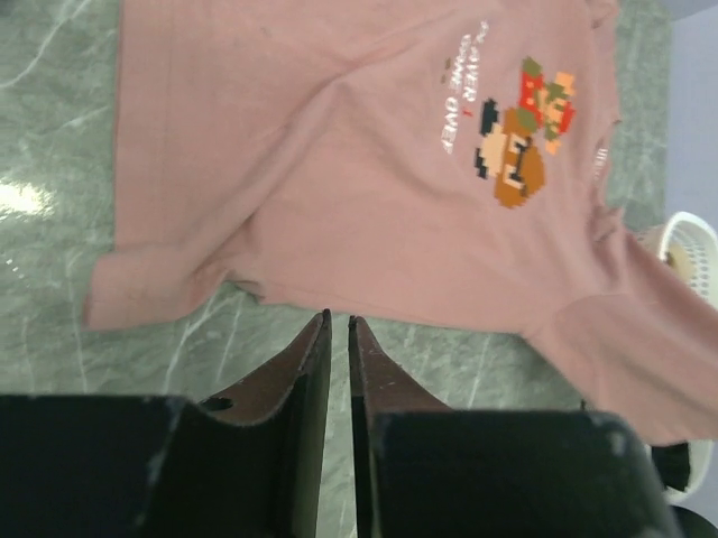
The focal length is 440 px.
Let me know whether the surface at <200, 40> is farther from the camera than 10 cm. True or false? Answer: true
Let me know whether the surface at <521, 241> is farther from the camera than 20 cm. True or false? Answer: true
Let me know whether the surface at <539, 414> is farther from the camera than 2 cm. True or false? Answer: true
Let me know whether the surface at <580, 103> is farther from the camera than 100 cm. True or false? Answer: false
Let me know whether the surface at <419, 352> is farther from the camera than 90 cm. True or false? Answer: false
